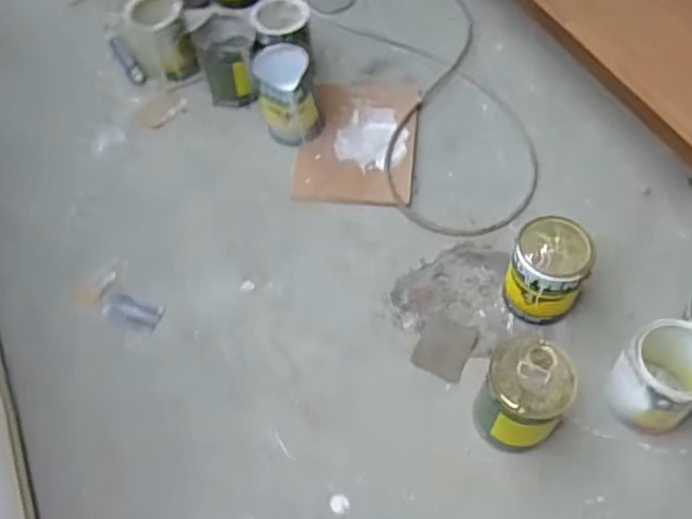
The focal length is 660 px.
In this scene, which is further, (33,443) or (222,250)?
(222,250)

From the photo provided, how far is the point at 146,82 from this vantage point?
180.8 centimetres

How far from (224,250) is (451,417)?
653mm

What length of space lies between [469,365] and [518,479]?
247 millimetres

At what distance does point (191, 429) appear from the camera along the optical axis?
133.9 cm

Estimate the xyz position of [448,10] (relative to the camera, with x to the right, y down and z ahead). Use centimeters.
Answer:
(30.5, -74.3, 195.2)

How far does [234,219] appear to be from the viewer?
160.9cm

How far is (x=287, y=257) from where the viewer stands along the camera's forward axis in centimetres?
155.6

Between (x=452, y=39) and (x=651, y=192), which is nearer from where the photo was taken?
(x=651, y=192)

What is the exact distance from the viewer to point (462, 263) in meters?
1.53

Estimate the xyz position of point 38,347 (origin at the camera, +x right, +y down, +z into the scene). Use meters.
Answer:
(-0.660, 0.188, 1.413)

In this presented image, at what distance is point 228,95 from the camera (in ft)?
5.70

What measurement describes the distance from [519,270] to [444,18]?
952mm

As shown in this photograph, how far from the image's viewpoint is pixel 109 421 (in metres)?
1.33

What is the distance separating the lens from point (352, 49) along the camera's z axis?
1.90m

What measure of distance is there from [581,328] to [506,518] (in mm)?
441

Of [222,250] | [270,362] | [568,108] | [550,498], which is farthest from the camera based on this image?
[568,108]

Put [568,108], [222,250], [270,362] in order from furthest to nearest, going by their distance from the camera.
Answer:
[568,108] → [222,250] → [270,362]

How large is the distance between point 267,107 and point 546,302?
83.8cm

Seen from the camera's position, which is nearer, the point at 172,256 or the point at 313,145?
the point at 172,256

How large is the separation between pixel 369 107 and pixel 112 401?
0.98 metres

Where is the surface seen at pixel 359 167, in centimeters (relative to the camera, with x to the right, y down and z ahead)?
(3.4, -23.4, 165.8)

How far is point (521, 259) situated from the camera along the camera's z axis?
131.5cm
